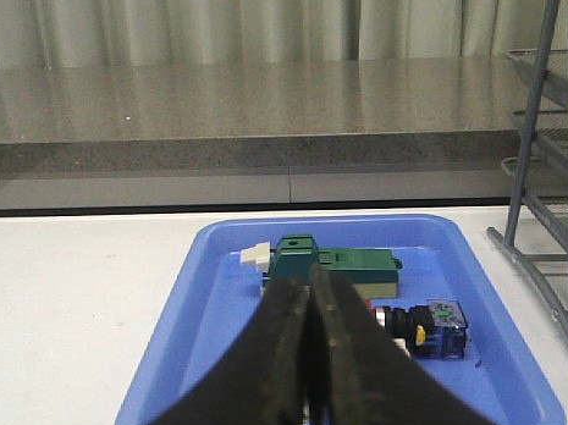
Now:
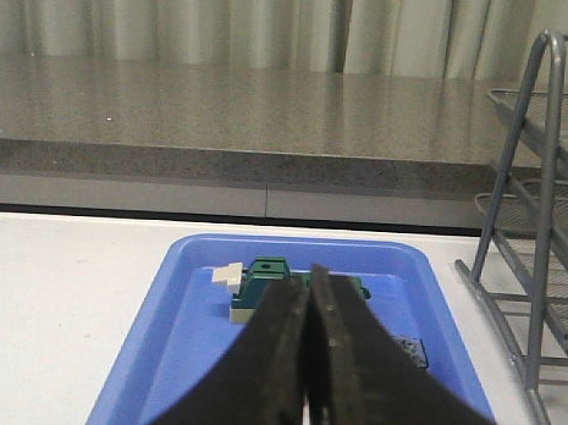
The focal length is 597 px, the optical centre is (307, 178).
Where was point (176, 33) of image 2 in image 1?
[189, 36]
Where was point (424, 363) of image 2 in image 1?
[463, 324]
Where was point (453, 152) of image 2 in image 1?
[476, 120]
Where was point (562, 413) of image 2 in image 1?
out of view
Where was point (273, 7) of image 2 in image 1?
[282, 1]
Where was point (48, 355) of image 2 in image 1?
[83, 345]
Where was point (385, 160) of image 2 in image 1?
[407, 134]
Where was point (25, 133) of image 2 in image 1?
[46, 137]
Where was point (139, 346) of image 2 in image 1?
[173, 326]
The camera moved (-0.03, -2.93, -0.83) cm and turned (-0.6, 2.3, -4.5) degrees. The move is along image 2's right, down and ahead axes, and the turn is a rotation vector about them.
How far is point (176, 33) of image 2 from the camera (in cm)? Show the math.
Same point in image 1: (189, 36)
Lens distortion: small
Corrected for the turn = (189, 36) rotated by (0.6, -2.3, 4.5) degrees = (175, 18)
Disparity in y = 18 - 33 = -15 px
Pixels from centre = 18 - 178 = -160 px
Depth = (focal length × move down - pixels from centre × move ahead) / disparity = (597 × (-2.93) - (-160) × (-0.83)) / (-15) = (-1749.21 - 132.8) / (-15) = -1882.01 / (-15) = 125.5 cm
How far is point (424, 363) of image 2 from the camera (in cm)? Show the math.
Same point in image 1: (463, 324)
Lens distortion: small
Corrected for the turn = (463, 324) rotated by (0.6, -2.3, 4.5) degrees = (426, 327)
Disparity in y = 327 - 363 = -36 px
Pixels from centre = 327 - 178 = 149 px
Depth = (focal length × move down - pixels from centre × move ahead) / disparity = (597 × (-2.93) - 149 × (-0.83)) / (-36) = (-1749.21 - (-123.67)) / (-36) = -1625.54 / (-36) = 45.2 cm
